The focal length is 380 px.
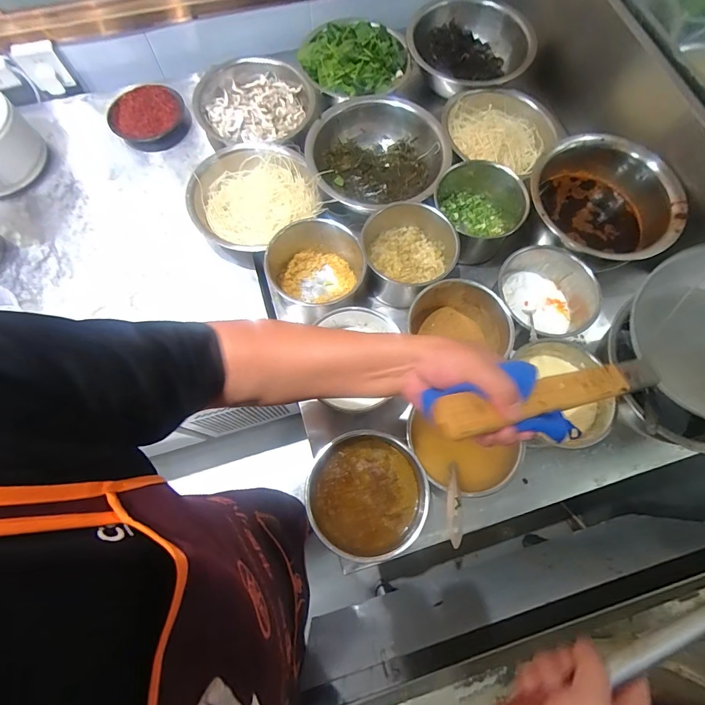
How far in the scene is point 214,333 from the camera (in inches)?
14.70

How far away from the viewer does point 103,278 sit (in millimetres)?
772

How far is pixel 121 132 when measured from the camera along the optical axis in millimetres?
834

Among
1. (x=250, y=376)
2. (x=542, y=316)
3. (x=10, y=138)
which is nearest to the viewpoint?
(x=250, y=376)

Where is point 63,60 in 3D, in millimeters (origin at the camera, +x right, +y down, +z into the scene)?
(-674, -681, 881)

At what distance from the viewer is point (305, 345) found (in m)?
0.37

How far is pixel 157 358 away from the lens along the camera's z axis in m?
0.34

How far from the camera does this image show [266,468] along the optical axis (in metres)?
1.41

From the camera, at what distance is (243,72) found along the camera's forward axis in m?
0.86

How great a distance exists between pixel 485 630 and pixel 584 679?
15.89 inches

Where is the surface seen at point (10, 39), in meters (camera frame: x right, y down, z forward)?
(-0.763, -0.698, 0.844)

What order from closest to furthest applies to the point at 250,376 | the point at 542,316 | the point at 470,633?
the point at 250,376
the point at 470,633
the point at 542,316

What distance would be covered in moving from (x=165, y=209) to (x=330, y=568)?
1199 millimetres

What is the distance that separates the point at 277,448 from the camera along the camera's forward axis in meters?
1.43

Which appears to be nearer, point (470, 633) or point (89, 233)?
point (470, 633)

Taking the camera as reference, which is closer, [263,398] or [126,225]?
[263,398]

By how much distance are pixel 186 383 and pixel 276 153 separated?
0.61 meters

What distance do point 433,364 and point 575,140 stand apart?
0.66 metres

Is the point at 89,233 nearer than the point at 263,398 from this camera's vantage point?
No

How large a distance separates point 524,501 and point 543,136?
0.73 metres

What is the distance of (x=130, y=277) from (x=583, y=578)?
1.04 m

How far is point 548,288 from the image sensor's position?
2.417 feet

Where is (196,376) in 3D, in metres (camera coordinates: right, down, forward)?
(-0.148, 0.022, 0.360)
